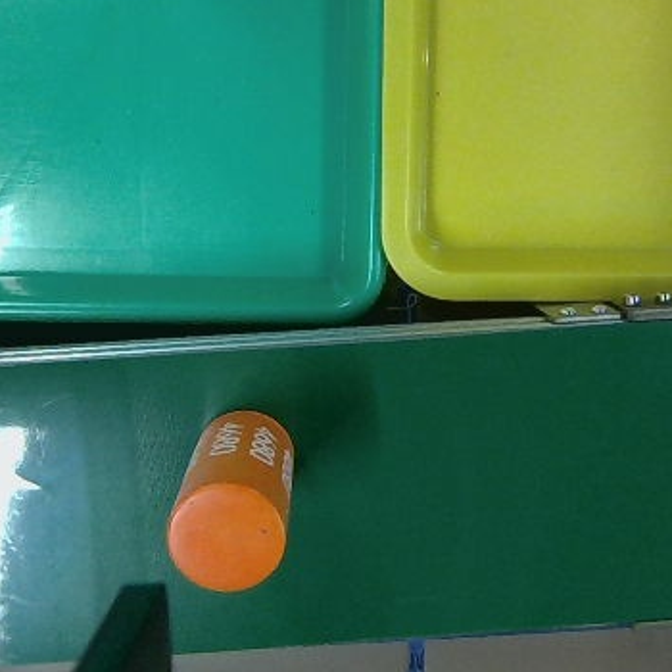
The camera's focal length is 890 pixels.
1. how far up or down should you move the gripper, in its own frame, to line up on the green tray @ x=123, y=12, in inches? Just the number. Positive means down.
-6.2
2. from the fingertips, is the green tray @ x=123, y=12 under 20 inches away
yes
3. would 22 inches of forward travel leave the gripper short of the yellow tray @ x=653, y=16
no
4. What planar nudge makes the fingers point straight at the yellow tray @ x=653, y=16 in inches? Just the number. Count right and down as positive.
5.3, -6.2
